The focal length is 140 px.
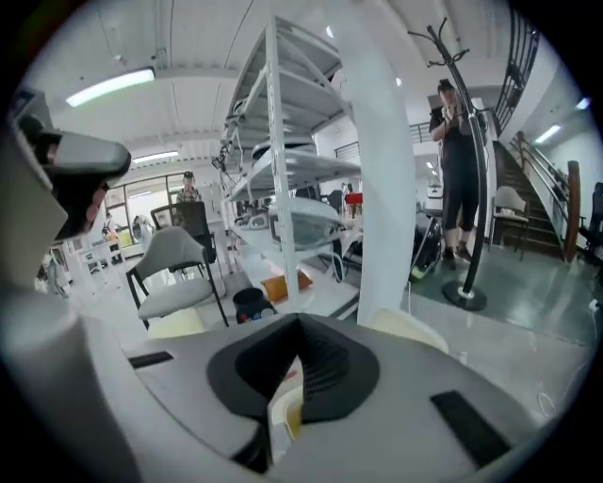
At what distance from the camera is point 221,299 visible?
1.18 metres

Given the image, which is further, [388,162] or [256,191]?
[256,191]

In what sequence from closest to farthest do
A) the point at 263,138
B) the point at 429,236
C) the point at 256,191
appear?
the point at 429,236, the point at 263,138, the point at 256,191

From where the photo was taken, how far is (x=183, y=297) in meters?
0.53

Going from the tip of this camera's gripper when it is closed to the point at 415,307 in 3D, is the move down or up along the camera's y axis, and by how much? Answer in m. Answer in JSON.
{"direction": "down", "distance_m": 0.306}

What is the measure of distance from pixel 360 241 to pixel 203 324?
1.35m

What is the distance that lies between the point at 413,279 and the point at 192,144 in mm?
4444

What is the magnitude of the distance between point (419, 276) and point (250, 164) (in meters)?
1.13

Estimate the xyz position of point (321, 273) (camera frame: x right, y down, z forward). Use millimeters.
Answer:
(171, 279, 1197)

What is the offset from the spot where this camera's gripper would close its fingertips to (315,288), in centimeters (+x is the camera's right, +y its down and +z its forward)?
(10.2, 28.6, 87.6)

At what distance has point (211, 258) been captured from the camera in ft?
3.77

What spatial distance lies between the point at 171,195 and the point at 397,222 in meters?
5.17

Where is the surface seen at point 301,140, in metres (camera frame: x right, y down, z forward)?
(-0.005, -0.569, 0.710)

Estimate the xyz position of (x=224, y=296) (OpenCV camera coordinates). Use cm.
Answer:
(-74.5, 54.2, 122.9)

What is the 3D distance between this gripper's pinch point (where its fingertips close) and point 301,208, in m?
0.49

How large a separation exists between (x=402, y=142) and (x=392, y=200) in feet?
0.85

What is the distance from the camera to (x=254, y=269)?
133.1 cm

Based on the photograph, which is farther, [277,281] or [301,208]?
[277,281]

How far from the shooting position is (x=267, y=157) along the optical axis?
44.8 cm

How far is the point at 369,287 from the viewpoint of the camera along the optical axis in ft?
2.27

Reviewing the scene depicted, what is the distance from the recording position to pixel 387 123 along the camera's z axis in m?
0.44

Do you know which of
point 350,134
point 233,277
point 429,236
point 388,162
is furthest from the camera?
point 350,134

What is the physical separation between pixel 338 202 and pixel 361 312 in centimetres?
266.7

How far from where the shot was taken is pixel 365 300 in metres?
0.73

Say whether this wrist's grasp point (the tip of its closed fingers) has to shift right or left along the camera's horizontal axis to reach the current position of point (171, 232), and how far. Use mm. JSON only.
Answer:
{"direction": "left", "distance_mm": 849}

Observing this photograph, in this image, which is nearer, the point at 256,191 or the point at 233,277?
the point at 256,191

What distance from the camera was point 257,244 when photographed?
31.02 inches
